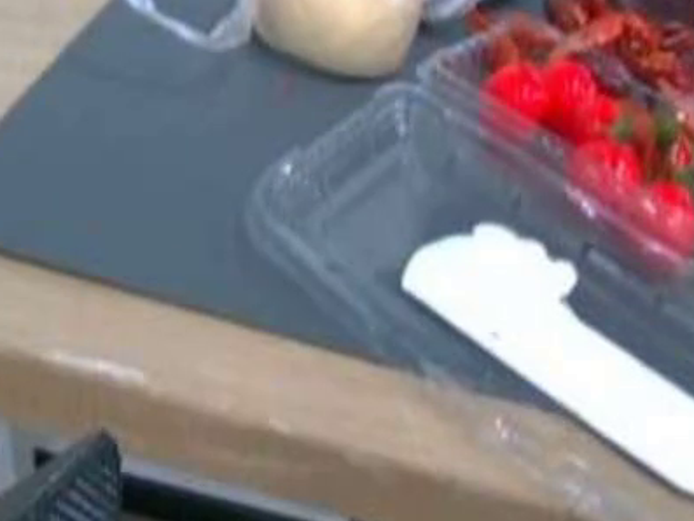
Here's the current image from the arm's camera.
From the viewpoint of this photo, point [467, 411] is 253 mm away.
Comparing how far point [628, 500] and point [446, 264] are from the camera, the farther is point [446, 264].
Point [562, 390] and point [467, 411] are 35 mm apart.
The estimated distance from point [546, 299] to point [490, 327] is 27 mm.
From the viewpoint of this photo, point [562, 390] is 266 mm away.
